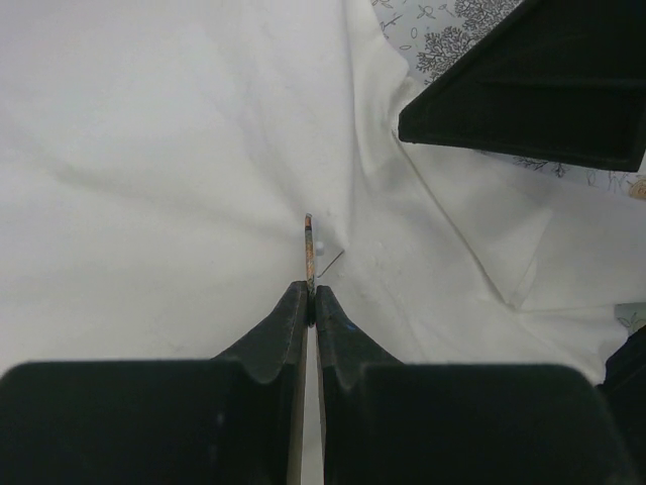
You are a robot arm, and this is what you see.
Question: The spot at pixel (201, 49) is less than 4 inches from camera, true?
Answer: no

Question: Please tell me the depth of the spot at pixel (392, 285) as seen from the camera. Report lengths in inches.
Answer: 8.7

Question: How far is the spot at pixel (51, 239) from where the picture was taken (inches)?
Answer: 7.9

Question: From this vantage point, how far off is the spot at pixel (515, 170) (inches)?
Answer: 9.9

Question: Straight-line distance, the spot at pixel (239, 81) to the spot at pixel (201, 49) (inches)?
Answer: 1.1

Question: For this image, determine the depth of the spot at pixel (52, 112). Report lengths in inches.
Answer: 8.2

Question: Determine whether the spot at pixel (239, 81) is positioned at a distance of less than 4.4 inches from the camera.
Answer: no

